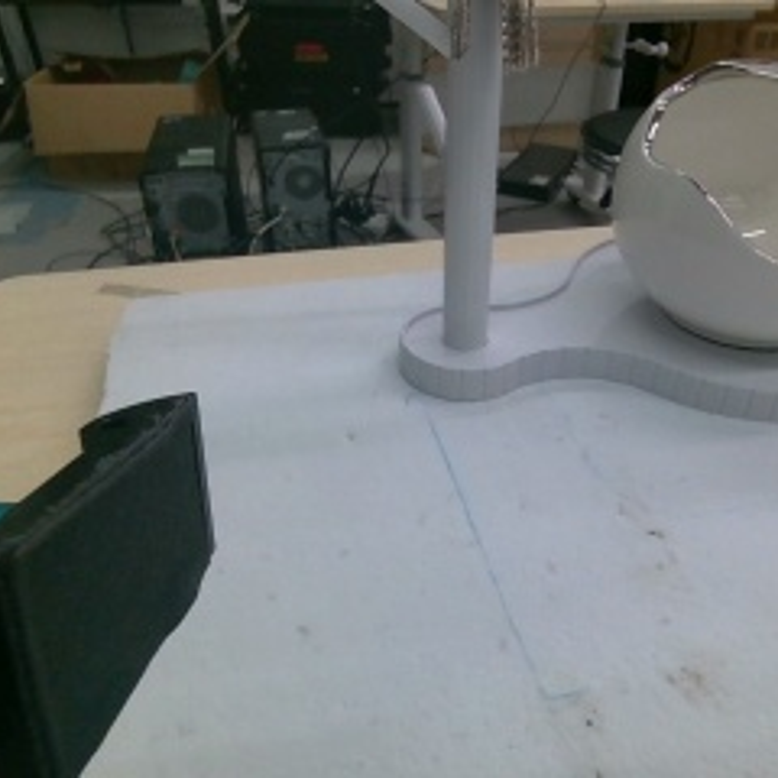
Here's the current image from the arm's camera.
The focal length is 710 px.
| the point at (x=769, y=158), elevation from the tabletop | 7.9 cm |
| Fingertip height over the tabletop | 11.1 cm |
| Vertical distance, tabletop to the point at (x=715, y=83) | 11.3 cm |
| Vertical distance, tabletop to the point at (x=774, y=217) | 5.1 cm |
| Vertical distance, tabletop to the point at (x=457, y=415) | 0.0 cm |
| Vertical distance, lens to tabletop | 18.4 cm |
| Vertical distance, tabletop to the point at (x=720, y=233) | 7.6 cm |
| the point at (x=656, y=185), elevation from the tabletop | 8.6 cm |
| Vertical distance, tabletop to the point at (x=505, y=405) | 0.0 cm |
